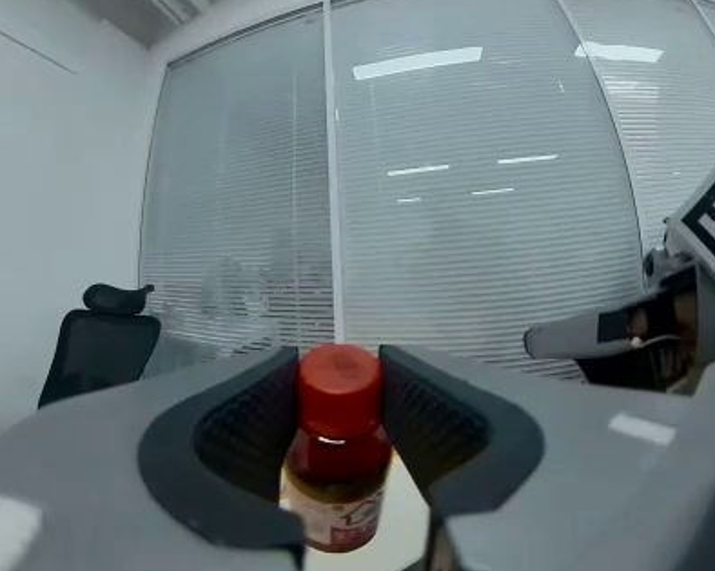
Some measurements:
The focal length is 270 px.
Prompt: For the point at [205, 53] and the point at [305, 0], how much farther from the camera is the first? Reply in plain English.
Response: Looks like 16.6 cm.

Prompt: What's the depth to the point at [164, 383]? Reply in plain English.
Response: Depth: 7.6 cm.

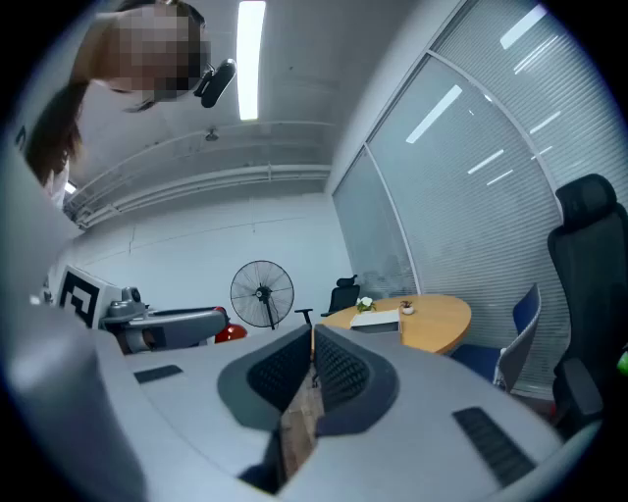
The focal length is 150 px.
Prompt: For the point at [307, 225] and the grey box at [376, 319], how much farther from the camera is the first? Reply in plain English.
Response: Looks like 174.7 cm.

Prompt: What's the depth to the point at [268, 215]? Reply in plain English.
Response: Depth: 238.0 cm.

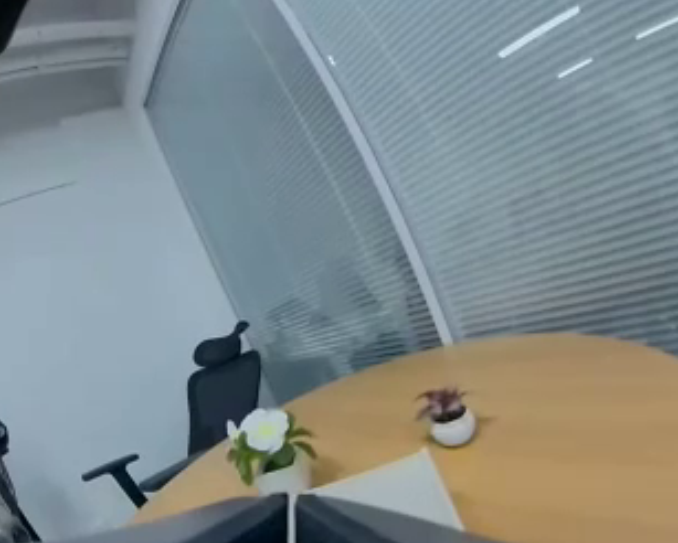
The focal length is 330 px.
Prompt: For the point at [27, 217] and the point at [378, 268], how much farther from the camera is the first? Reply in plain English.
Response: Looks like 33.1 cm.

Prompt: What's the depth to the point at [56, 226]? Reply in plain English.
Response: Depth: 139.9 cm.

